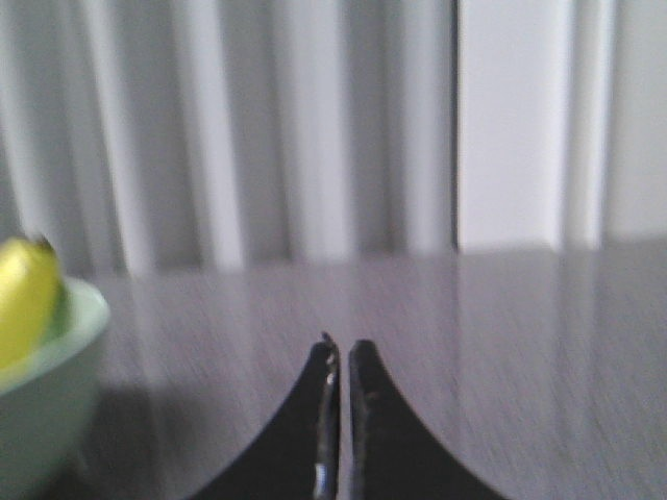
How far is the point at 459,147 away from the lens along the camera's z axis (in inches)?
25.92

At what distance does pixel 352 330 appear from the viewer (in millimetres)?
449

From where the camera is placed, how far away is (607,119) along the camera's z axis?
0.630 metres

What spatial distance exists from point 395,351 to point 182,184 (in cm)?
40.6

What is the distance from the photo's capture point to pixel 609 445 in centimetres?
27.8

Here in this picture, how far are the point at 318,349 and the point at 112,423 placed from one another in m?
0.283

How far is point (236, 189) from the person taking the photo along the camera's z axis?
65.9cm

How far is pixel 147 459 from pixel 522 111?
1.839 ft

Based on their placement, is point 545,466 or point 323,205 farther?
point 323,205

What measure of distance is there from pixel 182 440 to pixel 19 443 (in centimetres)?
12.5

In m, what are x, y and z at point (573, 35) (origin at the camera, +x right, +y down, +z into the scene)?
(0.279, -0.241, 0.609)

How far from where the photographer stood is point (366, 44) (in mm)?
626

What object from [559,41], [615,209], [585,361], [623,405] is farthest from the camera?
[615,209]

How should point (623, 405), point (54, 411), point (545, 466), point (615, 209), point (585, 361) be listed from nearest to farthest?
point (54, 411) → point (545, 466) → point (623, 405) → point (585, 361) → point (615, 209)

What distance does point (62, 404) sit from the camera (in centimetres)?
21.5

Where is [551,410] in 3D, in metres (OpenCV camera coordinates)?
(0.131, 0.105, 0.314)

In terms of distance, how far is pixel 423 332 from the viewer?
1.422 ft

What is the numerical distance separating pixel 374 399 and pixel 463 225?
62.0cm

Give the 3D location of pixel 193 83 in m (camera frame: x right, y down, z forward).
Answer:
(-0.180, -0.194, 0.641)

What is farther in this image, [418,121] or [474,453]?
[418,121]

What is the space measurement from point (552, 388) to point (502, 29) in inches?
17.66

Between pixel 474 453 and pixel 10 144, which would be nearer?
pixel 474 453

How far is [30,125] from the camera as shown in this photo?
63.4cm
